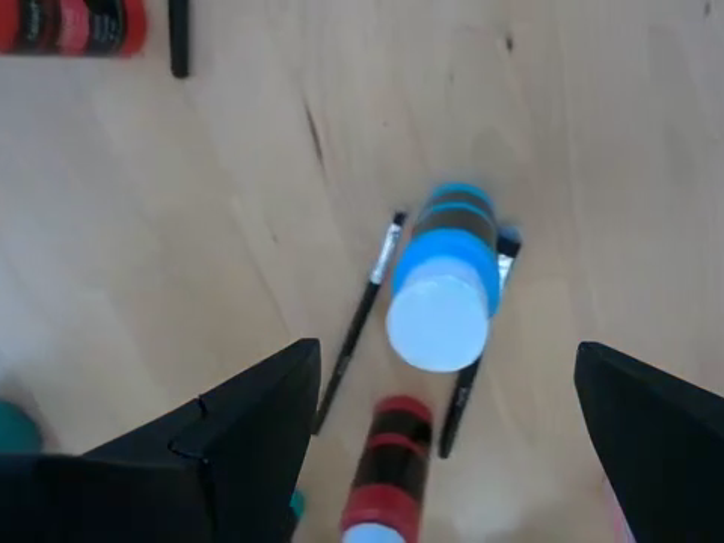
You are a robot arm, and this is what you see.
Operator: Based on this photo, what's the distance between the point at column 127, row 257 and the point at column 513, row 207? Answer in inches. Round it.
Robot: 8 in
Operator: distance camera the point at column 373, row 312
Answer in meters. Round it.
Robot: 0.24 m
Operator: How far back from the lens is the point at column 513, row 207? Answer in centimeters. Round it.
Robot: 21 cm
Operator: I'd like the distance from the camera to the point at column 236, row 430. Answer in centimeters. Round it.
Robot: 7 cm
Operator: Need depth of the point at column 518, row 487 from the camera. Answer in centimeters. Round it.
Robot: 26 cm
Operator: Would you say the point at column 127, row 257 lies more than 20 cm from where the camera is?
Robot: Yep
